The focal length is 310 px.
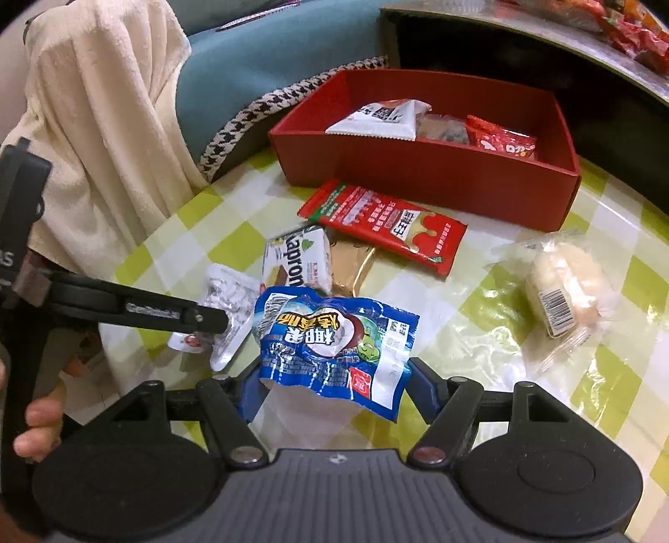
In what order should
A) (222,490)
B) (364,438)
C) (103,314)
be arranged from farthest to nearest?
1. (364,438)
2. (103,314)
3. (222,490)

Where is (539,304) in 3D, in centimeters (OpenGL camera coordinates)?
(13.6, -1.0, -17.7)

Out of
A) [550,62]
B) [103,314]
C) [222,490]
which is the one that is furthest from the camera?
[550,62]

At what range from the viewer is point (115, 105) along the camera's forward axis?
0.225 m

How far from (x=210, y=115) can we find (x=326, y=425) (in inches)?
13.06

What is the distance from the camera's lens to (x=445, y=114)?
35.1 centimetres

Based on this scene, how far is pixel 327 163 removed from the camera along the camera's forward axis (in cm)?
28.5

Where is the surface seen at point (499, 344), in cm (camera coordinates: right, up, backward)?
(11.7, -4.0, -20.1)

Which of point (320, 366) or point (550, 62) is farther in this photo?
point (550, 62)

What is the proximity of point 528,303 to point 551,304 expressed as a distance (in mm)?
41

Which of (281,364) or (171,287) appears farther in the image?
(171,287)

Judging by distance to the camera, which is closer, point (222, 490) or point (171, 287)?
point (222, 490)

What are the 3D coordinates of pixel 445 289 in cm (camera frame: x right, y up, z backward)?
(8.4, 0.0, -23.3)

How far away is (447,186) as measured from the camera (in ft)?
0.820

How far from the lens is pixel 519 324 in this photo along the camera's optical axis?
20.4 cm

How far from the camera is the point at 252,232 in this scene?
31.1 cm

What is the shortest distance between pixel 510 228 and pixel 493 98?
7.71 inches

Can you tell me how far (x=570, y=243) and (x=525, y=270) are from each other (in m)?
0.050

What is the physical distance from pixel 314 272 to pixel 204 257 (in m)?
0.144

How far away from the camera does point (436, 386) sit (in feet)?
0.329

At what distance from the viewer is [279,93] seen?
307 mm

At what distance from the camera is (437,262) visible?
23.3 centimetres

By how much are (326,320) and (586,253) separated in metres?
0.194
